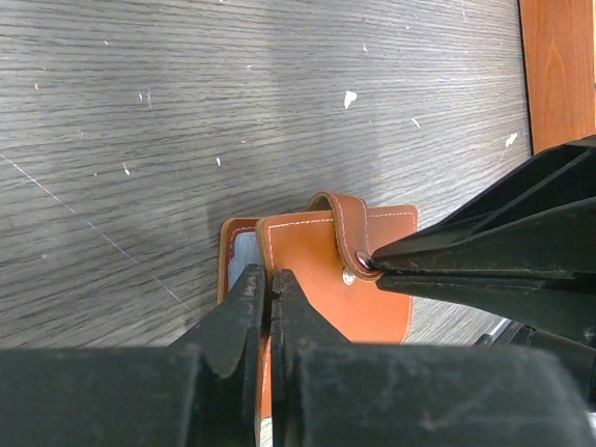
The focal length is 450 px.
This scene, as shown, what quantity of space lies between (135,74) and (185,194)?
3.9cm

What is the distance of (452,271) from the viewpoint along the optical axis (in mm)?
145

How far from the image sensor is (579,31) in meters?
0.349

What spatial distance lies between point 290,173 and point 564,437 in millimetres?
156

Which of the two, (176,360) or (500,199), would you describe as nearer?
(176,360)

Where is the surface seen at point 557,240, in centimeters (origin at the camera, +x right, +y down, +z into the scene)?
(6.4, 0.4, 11.4)

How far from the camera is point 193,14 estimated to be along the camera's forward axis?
0.141 meters

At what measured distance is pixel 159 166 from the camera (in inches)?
5.38

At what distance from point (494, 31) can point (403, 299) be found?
238 millimetres

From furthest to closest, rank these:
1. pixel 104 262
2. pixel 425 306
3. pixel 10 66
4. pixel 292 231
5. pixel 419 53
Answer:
pixel 425 306 → pixel 419 53 → pixel 292 231 → pixel 104 262 → pixel 10 66

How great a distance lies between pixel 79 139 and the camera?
0.117 m

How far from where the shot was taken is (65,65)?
0.113 meters

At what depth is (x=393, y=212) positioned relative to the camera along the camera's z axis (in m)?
0.199

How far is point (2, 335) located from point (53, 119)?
0.056 m

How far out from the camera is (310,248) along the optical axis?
0.517ft

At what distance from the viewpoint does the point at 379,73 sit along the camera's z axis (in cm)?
22.5

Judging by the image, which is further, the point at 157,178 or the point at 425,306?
the point at 425,306

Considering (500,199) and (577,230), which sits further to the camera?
(500,199)

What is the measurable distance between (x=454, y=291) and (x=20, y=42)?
0.461 feet

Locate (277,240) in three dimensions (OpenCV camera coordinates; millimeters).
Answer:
(-7, 5, 146)

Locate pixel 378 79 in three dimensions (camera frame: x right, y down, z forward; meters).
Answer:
(0.040, -0.072, 0.225)

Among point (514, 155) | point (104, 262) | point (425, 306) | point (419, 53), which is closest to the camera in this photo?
point (104, 262)

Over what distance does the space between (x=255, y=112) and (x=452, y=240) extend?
0.271 ft
